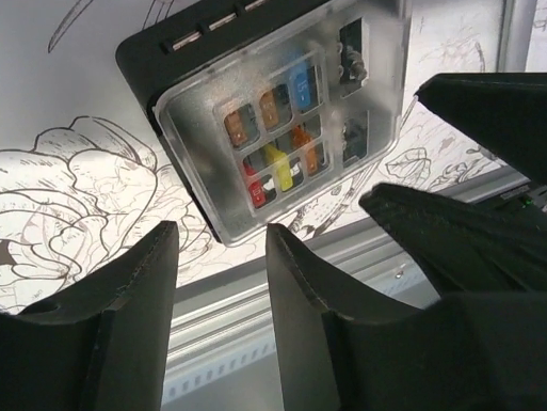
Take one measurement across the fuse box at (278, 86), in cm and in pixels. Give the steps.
True span: about 8.9 cm
Opposite edges: (166, 149), (408, 14)
Span in pixels = sqrt((408 - 166)^2 + (149 - 14)^2) = 277 px
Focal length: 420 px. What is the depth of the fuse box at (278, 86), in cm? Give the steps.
Distance = focal length * true span / span in pixels = 420 * 8.9 / 277 = 13.5 cm
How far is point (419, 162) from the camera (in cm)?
28.7
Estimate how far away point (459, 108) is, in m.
0.16
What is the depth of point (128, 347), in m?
0.08
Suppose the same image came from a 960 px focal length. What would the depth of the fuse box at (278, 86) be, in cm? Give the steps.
Distance = focal length * true span / span in pixels = 960 * 8.9 / 277 = 30.8 cm
